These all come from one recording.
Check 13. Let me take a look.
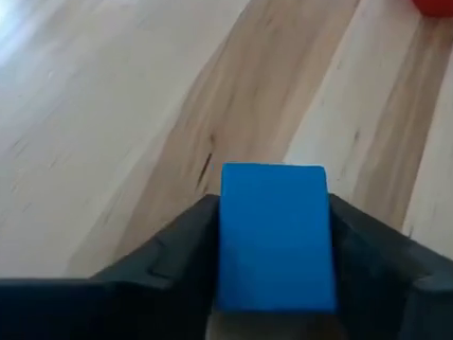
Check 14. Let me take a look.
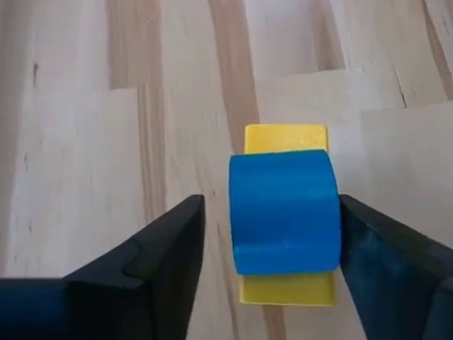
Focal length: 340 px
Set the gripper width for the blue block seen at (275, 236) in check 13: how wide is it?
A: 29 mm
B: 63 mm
A
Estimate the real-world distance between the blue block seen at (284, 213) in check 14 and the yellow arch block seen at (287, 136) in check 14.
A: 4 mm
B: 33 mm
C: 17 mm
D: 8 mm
B
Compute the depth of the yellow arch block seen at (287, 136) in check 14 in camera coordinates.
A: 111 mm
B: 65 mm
A
